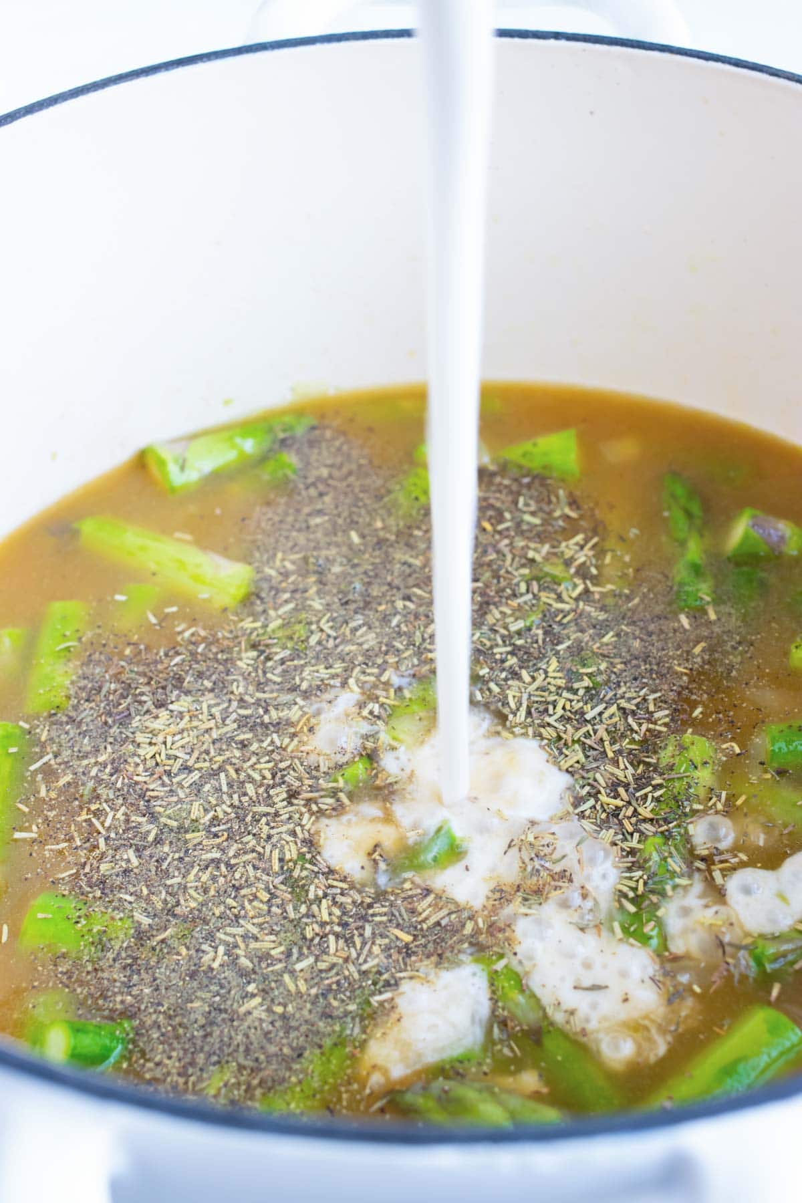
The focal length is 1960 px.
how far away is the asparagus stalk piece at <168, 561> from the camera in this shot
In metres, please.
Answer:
around 0.422 m
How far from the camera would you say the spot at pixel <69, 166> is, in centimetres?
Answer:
around 41.8 cm
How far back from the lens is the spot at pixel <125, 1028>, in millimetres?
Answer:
around 340 mm
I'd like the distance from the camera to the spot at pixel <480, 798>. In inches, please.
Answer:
around 14.5 in
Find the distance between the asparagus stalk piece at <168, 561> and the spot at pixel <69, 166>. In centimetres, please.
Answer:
around 8.7 cm
